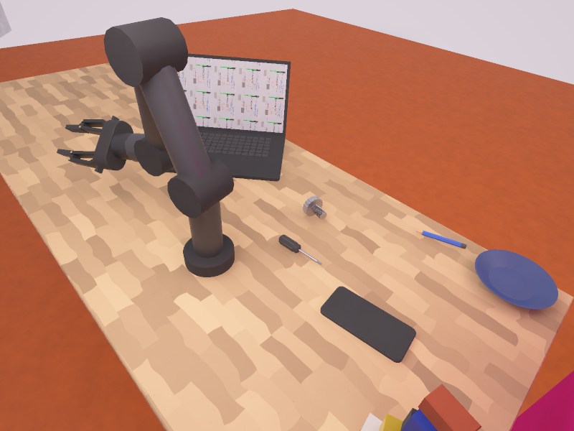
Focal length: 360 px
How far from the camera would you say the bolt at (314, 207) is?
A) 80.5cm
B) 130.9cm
A
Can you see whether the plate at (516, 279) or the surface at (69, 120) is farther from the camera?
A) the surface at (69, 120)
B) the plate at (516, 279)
A
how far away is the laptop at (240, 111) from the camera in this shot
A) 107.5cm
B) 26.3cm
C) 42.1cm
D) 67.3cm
A
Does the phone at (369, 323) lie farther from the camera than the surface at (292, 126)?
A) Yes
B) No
B
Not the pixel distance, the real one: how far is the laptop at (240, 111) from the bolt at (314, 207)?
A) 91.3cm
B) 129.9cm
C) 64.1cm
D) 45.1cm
D
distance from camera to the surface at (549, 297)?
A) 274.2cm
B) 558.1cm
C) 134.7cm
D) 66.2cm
D
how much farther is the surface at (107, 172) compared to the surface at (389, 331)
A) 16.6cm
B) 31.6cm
B
